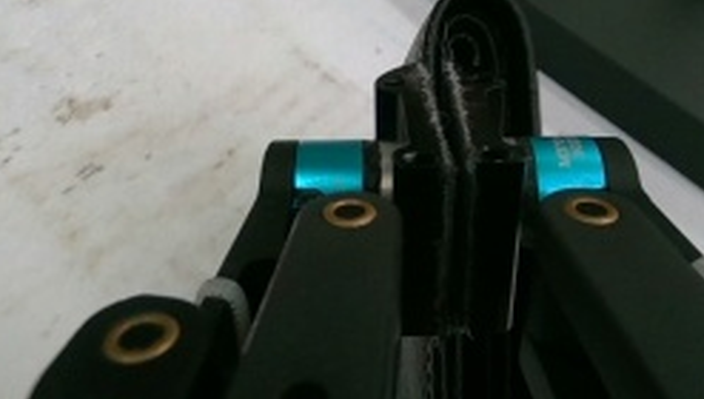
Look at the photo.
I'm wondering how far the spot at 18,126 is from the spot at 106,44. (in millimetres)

Roughly 51 mm in a straight line.

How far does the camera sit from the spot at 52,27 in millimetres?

Its depth is about 268 mm.

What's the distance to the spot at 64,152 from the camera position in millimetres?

236 mm from the camera.

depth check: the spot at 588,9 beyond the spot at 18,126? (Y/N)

Y

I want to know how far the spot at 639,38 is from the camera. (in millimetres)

The depth is 291 mm.

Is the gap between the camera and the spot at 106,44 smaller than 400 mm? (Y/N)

Y

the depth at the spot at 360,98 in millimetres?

Roughly 259 mm.

